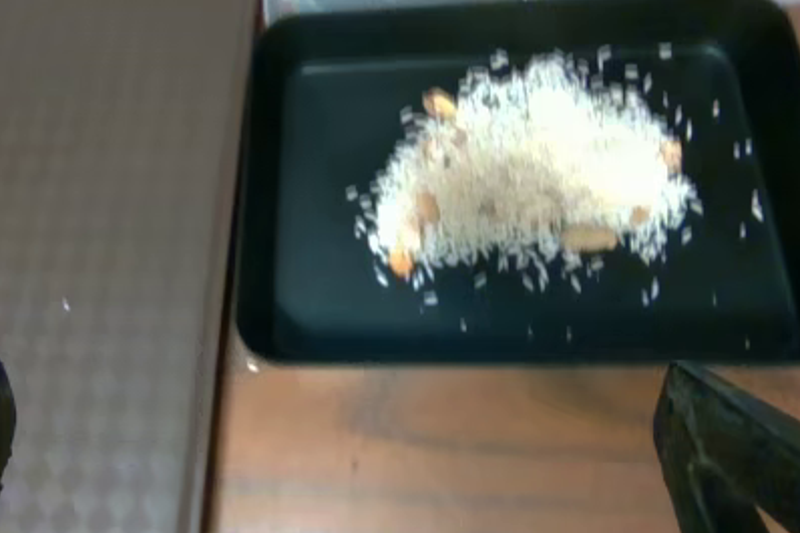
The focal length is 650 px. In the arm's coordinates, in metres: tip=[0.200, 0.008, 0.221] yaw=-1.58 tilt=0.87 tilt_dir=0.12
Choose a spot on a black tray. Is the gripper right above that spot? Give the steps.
Black tray: pixel (766, 298)
Where the gripper would land: (398, 458)
Gap right in the picture: about 0.177 m
Gap up in the picture: about 0.071 m
Picture right, in the arm's axes = (cos(yaw), sin(yaw)) = (cos(-1.58), sin(-1.58)) = (-0.009, -1.000)
Picture up, in the arm's axes = (-sin(yaw), cos(yaw)) = (1.000, -0.009)
Move = gap right * picture right + gap up * picture up = 0.177 * (-0.009, -1.000) + 0.071 * (1.000, -0.009) = (0.069, -0.178) m
New position = tip + move = (0.200, 0.008) + (0.069, -0.178) = (0.269, -0.170) m
Length of the move = sqrt(0.069^2 + (-0.178)^2) = 0.191 m
Lined up (within 0.02 m)? 0.191 >= 0.02, so no
